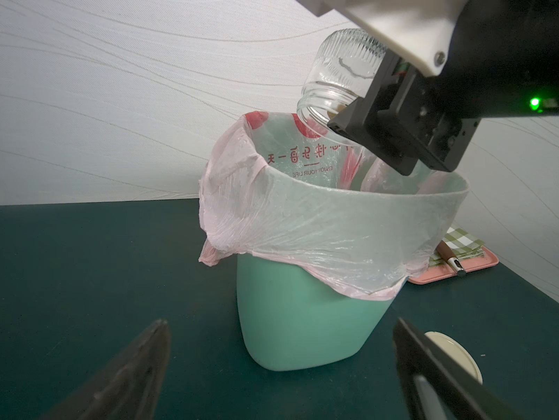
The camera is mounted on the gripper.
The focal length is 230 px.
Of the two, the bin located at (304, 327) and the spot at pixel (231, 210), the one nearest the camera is the spot at pixel (231, 210).
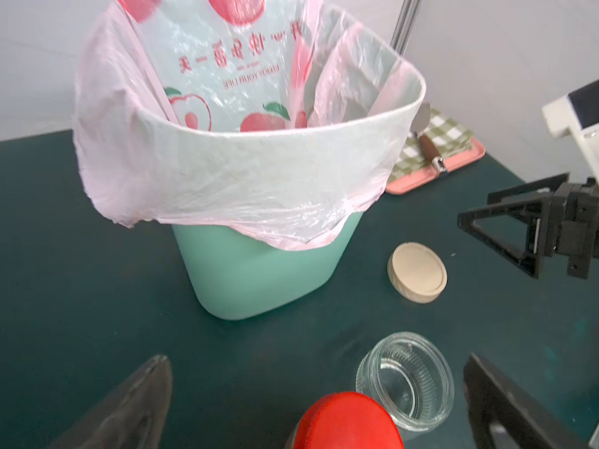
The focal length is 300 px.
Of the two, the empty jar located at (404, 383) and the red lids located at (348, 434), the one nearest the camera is the red lids.
